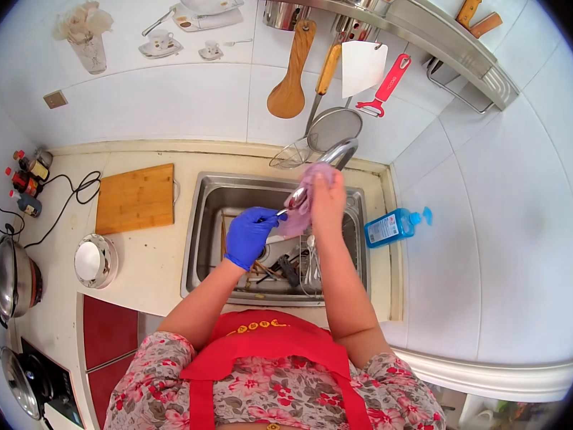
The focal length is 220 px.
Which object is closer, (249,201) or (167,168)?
(167,168)

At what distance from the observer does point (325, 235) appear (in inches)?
14.05

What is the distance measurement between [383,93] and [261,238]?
35.2cm

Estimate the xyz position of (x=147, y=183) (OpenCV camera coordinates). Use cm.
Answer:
(-49.3, -11.4, 66.7)

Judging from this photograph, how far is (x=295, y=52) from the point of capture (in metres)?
0.28

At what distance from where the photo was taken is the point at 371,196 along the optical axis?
0.82 m

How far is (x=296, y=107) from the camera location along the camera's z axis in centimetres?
40.1

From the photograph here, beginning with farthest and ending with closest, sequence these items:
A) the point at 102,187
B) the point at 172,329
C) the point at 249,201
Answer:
the point at 249,201 → the point at 102,187 → the point at 172,329

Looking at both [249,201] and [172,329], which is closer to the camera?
[172,329]

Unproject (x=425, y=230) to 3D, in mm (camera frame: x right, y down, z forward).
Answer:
(437, 47, 591)

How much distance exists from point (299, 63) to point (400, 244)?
67.0cm

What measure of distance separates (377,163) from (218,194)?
2.107ft

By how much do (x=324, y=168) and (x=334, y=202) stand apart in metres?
0.06

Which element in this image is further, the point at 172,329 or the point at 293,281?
the point at 293,281

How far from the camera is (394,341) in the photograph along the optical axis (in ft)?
2.04

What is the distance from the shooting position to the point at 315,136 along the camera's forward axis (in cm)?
54.7

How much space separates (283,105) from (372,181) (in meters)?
0.59

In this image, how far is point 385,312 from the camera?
2.246 ft

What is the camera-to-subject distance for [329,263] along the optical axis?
36.2 centimetres

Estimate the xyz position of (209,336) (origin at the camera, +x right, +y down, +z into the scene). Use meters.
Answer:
(-0.137, 0.220, 0.338)

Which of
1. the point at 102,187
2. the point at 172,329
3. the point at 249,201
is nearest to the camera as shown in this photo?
the point at 172,329

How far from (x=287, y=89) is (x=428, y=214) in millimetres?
482

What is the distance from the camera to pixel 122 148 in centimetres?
64.9
